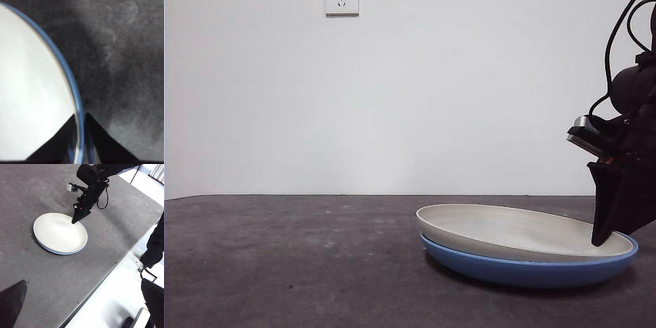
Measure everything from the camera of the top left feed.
The spot at pixel (148, 16) vs the white plate at (13, 85), which is nearer the lens?
spot at pixel (148, 16)
What is the direct line distance between the white plate at (13, 85) and the spot at pixel (134, 30) in cm? Roughly is fine. Just the number.
12
Is the spot at pixel (55, 84) nearer to the camera than the spot at pixel (9, 94), or the other way round?
spot at pixel (55, 84)
Determine the distance from the spot at pixel (55, 84) to the spot at pixel (111, 98). Answer in cm. Roughly is fine. Just the number.
5
Between the spot at pixel (148, 16) and the spot at pixel (9, 94), how far is it in cm? Roughly is fine. Just the number.
14
Would you say the spot at pixel (127, 139) lies more than 6 cm from where the camera is?
yes
For this image, determine the depth of the spot at pixel (134, 30). Answer in cm. Roughly is fine. Just the number.
10
